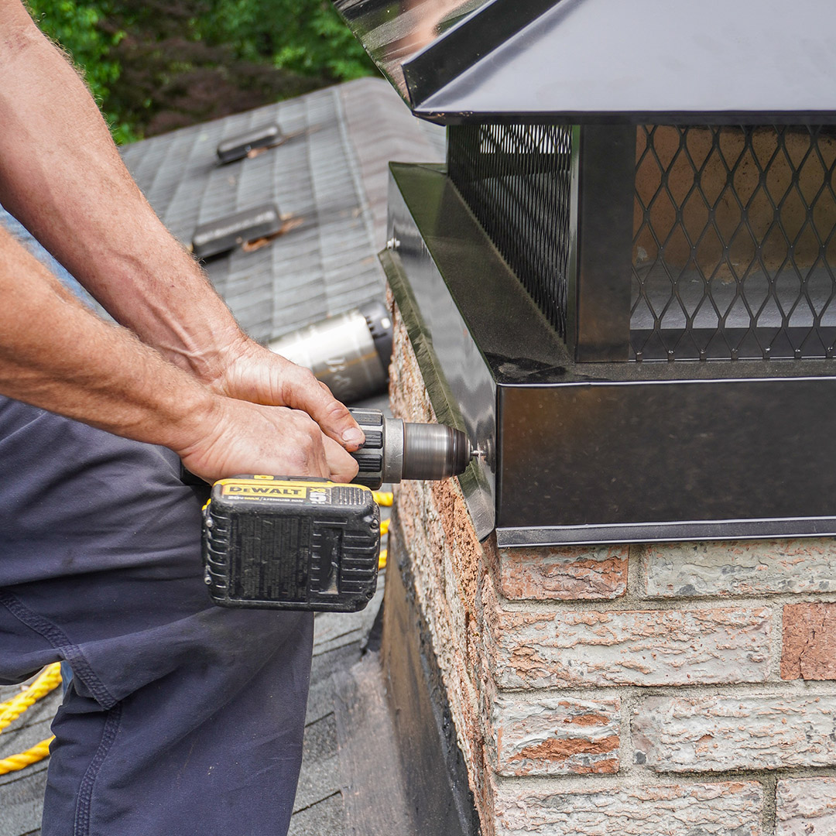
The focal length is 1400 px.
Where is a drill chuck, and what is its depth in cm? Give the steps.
Position in the image: (407, 450)
Endpoints: (353, 453), (473, 453)
Size in the image = 473 - 353 = 120 px
True size ≈ 8.8 cm
Distance = focal length * true size / size in the image = 1400 * 8.8 / 120 = 102.7 cm
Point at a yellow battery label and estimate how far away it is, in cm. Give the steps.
Position in the image: (275, 488)
Endpoints: (216, 484), (334, 487)
Size in the image = sqrt((334 - 216)^2 + (487 - 484)^2) = 118 px
True size ≈ 7.8 cm
Distance = focal length * true size / size in the image = 1400 * 7.8 / 118 = 92.5 cm
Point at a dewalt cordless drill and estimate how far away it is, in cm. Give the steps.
Position in the image: (319, 522)
Endpoints: (210, 591), (461, 432)
Size in the image = sqrt((461 - 210)^2 + (591 - 432)^2) = 297 px
True size ≈ 19.8 cm
Distance = focal length * true size / size in the image = 1400 * 19.8 / 297 = 93.3 cm
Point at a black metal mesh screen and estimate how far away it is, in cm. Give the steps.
Position in the image: (521, 200)
Endpoints: (492, 125), (564, 337)
Size in the image = sqrt((564 - 492)^2 + (337 - 125)^2) = 224 px
True size ≈ 16.7 cm
Distance = focal length * true size / size in the image = 1400 * 16.7 / 224 = 104.4 cm
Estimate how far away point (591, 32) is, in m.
0.805
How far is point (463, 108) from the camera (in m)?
0.788
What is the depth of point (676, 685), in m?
0.960
